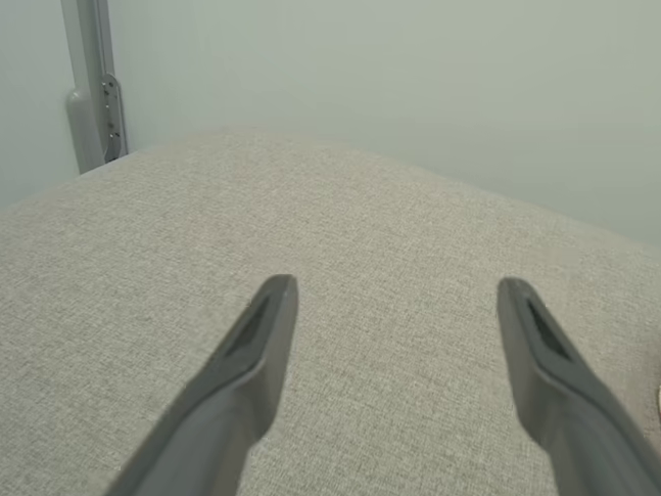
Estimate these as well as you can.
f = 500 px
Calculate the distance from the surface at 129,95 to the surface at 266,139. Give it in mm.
575 millimetres.
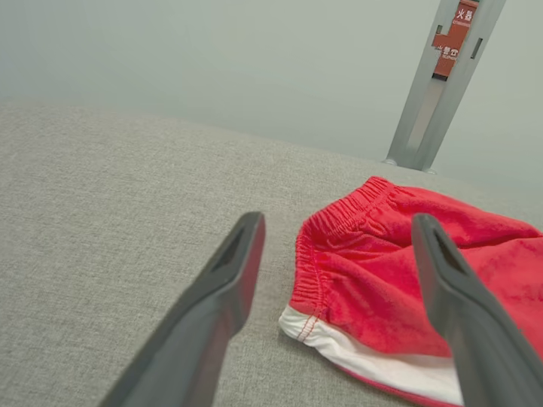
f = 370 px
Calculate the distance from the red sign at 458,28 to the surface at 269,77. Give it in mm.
336 millimetres.
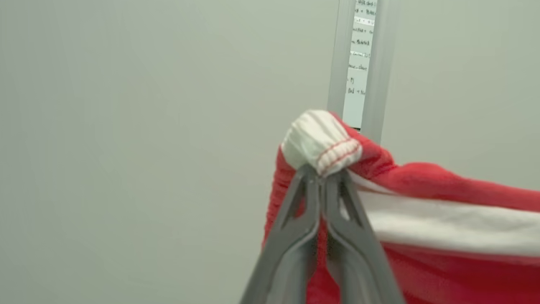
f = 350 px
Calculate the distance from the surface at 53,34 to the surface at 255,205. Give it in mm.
391 millimetres.
